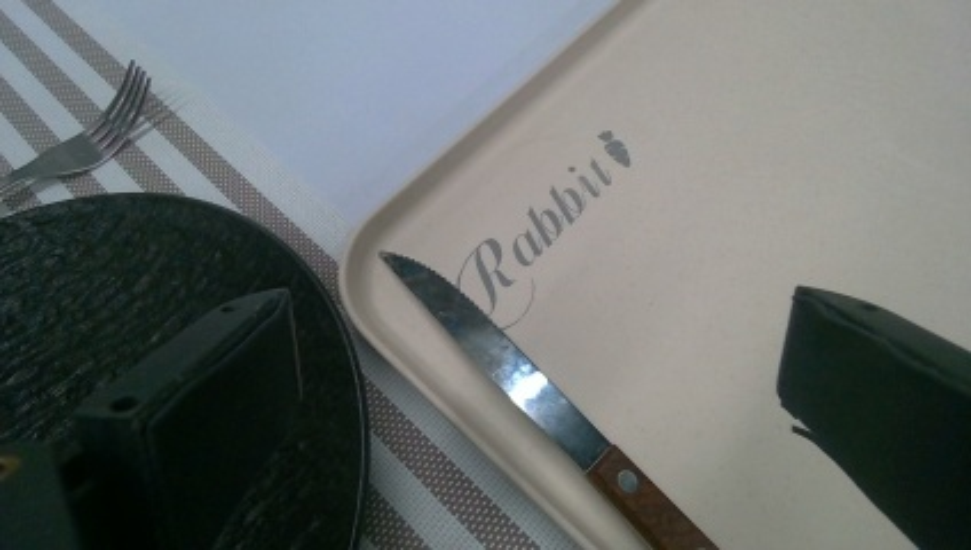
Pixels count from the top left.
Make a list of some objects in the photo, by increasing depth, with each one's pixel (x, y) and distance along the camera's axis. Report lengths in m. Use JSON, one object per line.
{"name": "knife with wooden handle", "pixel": [635, 498], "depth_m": 0.149}
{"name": "black round plate", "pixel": [90, 285], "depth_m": 0.182}
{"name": "beige tray", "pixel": [644, 216], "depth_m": 0.195}
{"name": "silver fork", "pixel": [95, 145], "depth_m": 0.231}
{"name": "striped placemat", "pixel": [60, 63], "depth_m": 0.257}

